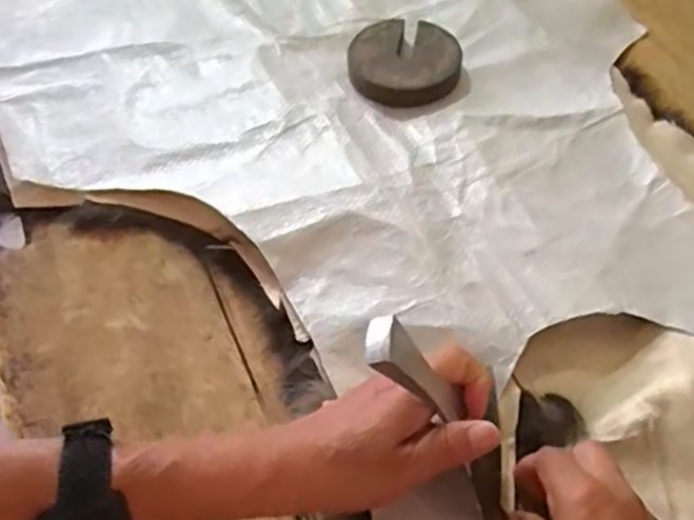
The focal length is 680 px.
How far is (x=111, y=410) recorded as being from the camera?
0.422 meters

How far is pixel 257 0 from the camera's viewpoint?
2.065 feet

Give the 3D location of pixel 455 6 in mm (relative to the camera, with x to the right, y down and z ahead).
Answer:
(102, -237, 632)

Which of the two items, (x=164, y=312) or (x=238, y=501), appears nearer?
(x=238, y=501)

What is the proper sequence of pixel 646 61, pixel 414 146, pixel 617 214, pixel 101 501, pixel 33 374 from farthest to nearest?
pixel 646 61, pixel 414 146, pixel 617 214, pixel 33 374, pixel 101 501

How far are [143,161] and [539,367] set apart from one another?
12.71 inches

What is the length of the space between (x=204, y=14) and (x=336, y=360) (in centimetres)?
36.9

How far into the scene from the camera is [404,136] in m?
0.542

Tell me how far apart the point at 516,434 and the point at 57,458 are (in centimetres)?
24.7

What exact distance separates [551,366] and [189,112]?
1.118ft

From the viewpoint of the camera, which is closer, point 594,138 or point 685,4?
point 594,138

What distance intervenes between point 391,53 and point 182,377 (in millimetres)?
325

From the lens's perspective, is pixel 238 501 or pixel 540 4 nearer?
pixel 238 501

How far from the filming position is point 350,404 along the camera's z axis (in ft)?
1.142

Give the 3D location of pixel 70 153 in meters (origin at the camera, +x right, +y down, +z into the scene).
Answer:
(-0.207, -0.080, 0.521)

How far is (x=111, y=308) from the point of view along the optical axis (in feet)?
1.517

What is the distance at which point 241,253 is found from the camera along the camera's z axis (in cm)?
47.6

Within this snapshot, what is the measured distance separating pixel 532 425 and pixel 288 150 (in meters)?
0.269

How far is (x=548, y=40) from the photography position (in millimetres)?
601

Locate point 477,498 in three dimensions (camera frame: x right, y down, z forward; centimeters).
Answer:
(7.0, 12.7, 35.9)

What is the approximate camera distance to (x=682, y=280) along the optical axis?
439mm

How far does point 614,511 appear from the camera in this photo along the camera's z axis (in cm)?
30.8

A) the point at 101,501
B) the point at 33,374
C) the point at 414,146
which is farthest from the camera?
the point at 414,146
